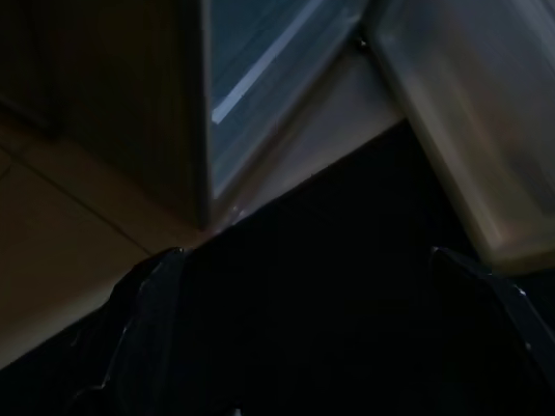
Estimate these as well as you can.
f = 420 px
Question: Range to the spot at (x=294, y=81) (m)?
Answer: The depth is 0.663 metres.

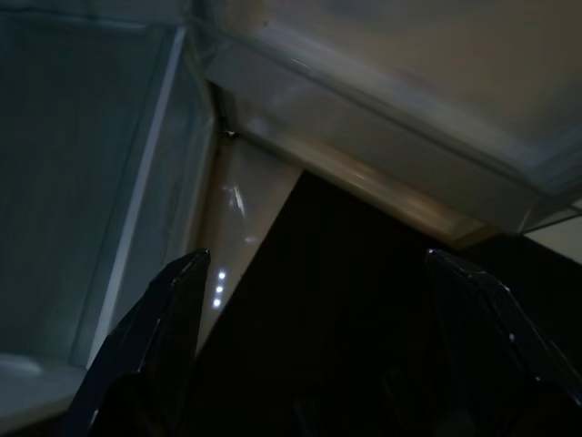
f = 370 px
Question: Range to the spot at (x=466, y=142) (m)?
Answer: The depth is 0.401 metres.

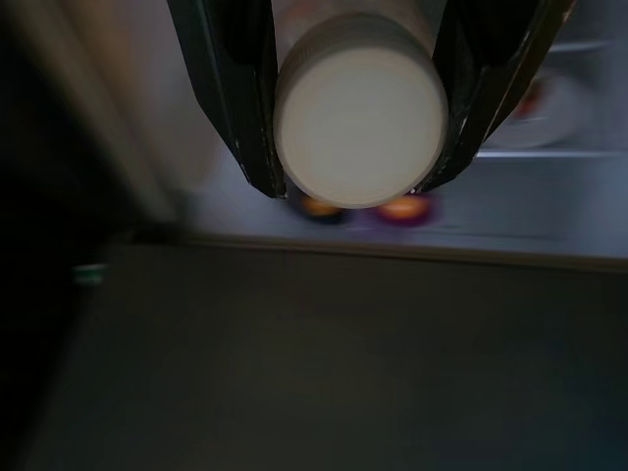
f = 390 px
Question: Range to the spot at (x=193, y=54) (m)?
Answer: The depth is 0.065 metres.

